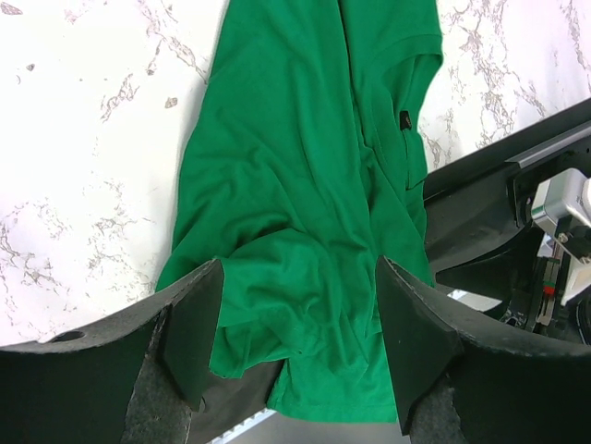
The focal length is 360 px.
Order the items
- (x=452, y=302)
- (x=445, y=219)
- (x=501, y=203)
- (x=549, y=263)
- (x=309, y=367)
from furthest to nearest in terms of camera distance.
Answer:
(x=501, y=203), (x=445, y=219), (x=309, y=367), (x=549, y=263), (x=452, y=302)

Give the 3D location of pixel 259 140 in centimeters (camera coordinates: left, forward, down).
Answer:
(3.4, 30.0, -6.9)

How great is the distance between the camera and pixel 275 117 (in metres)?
0.301

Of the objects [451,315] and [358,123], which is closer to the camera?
[451,315]

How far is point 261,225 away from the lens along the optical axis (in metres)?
0.307

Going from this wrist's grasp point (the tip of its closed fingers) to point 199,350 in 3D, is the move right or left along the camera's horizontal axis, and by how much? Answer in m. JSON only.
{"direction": "left", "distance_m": 0.031}

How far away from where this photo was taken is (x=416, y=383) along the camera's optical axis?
3.85 inches

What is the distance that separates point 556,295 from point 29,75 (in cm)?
37.7

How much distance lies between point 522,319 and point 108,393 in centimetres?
26.3

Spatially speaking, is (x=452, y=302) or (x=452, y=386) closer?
(x=452, y=386)

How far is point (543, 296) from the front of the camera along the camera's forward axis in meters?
0.242

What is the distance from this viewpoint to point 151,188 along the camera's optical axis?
275 mm

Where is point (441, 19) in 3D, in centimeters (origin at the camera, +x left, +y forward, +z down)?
(-14.1, 35.8, -20.3)

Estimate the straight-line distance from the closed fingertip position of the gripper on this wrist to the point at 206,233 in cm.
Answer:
16.0

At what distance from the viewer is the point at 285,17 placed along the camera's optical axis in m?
0.286

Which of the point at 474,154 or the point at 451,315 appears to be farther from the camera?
the point at 474,154

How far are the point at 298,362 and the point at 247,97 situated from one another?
0.243 meters

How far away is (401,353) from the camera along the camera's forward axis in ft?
0.367

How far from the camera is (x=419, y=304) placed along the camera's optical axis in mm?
96

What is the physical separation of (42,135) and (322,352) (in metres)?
0.289

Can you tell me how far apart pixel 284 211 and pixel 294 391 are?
17.7 cm

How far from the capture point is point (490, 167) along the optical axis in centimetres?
42.9

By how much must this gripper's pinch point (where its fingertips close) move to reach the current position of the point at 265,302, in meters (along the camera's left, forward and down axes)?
(0.027, 0.149, 0.047)

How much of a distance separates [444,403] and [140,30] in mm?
287

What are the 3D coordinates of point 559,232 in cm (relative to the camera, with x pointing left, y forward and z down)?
(-15.7, 21.7, 0.5)

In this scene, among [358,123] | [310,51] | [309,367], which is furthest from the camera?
[309,367]

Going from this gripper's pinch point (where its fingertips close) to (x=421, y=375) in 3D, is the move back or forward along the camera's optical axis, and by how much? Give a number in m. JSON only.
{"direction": "back", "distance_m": 0.056}
